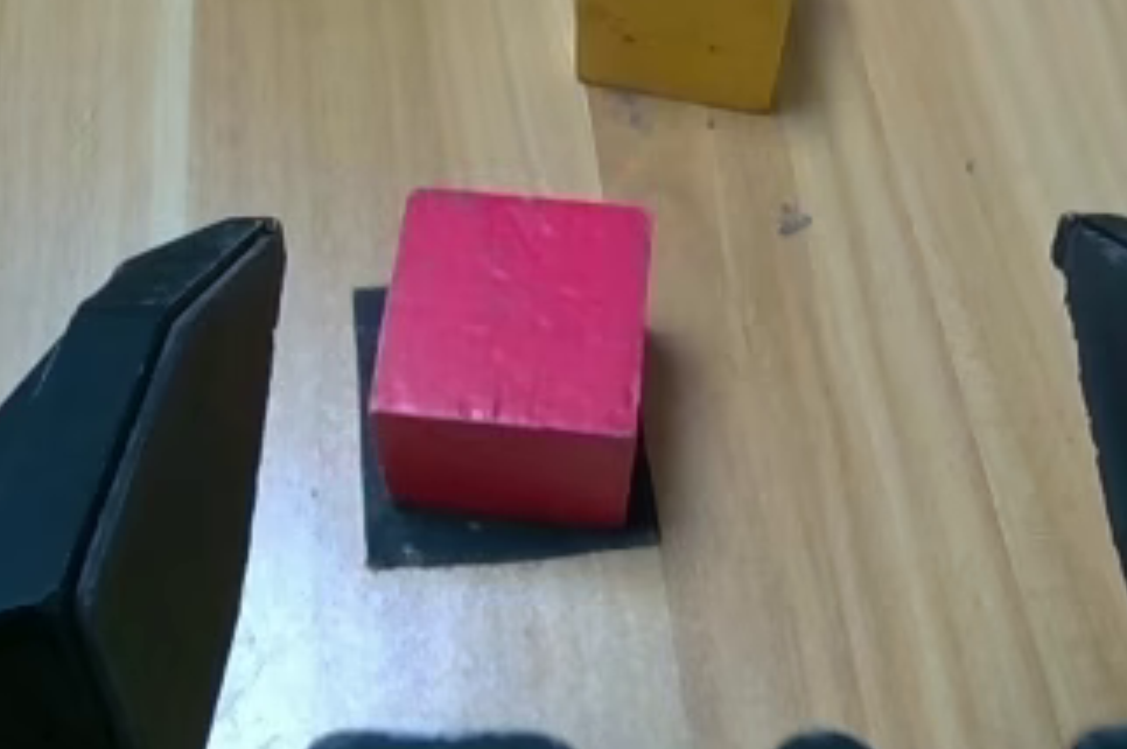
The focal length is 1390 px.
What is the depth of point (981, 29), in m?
0.29
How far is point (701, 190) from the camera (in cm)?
26.6
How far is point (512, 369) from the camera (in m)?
0.20
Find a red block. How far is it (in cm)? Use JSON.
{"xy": [502, 407], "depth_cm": 19.9}
